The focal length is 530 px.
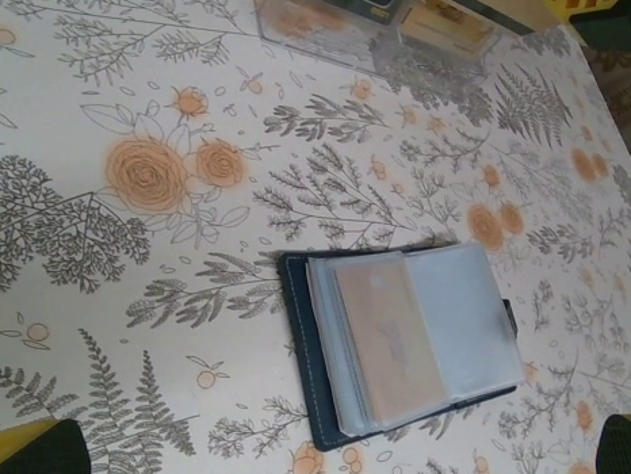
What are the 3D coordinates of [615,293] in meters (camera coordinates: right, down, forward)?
(0.286, 0.054, 0.490)

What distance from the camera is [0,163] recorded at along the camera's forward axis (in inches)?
8.98

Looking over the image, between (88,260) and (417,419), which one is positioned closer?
(88,260)

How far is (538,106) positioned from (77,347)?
1.614 feet

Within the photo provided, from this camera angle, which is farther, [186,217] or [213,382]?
[186,217]

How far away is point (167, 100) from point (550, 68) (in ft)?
1.56

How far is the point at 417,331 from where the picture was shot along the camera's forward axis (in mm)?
304

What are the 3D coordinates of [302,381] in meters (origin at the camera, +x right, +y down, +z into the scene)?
(-0.006, 0.074, 0.268)

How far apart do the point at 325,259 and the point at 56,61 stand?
0.550 feet

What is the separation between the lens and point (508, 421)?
344 millimetres

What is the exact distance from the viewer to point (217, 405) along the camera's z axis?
0.791 feet

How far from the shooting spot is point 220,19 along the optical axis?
331mm

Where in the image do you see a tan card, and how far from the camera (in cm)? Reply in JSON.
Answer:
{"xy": [390, 336], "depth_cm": 29.6}

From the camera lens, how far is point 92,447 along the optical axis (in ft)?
0.68

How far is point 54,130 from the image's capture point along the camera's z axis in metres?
0.25

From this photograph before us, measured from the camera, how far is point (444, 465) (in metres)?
0.30

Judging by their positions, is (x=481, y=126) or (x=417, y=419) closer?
(x=417, y=419)

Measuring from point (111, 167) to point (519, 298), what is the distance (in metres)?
0.30
